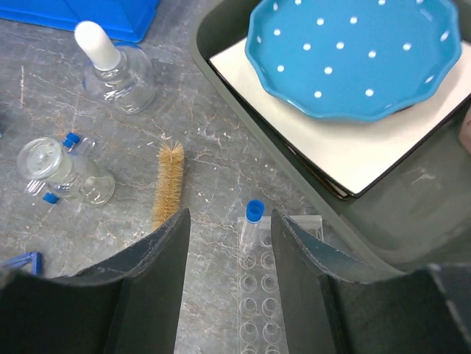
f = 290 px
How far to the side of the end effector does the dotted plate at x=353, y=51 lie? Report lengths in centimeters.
My estimate is 12.3 cm to the right.
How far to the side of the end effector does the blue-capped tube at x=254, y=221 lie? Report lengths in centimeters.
My estimate is 1.7 cm to the right.
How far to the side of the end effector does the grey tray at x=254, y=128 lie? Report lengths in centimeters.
My estimate is 2.1 cm to the right.
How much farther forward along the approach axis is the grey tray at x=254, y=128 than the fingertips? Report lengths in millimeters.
119 mm.
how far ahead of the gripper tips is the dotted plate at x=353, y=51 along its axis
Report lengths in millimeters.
The dotted plate at x=353, y=51: 199 mm.
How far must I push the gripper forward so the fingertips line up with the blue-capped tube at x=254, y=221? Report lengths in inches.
Roughly 1.2 in.
